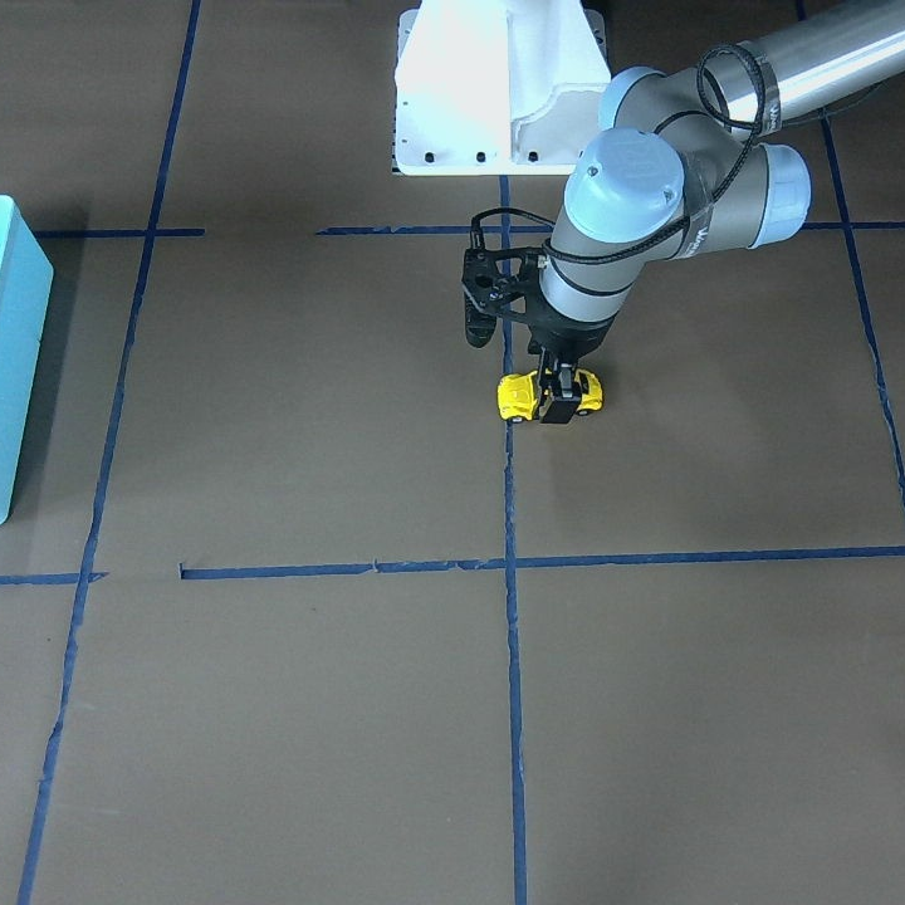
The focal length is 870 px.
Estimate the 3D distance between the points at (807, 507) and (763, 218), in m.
0.330
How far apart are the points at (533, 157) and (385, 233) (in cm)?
19.7
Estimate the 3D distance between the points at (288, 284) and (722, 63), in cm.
51.1
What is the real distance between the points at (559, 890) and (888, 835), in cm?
28.6
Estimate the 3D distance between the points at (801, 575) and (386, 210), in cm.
61.5
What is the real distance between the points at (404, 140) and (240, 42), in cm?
27.4
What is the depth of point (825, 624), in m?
0.818
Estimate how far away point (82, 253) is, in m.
0.962
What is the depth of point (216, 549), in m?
0.825
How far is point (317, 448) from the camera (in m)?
0.877
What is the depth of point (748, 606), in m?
0.821
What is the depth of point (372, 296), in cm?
95.5
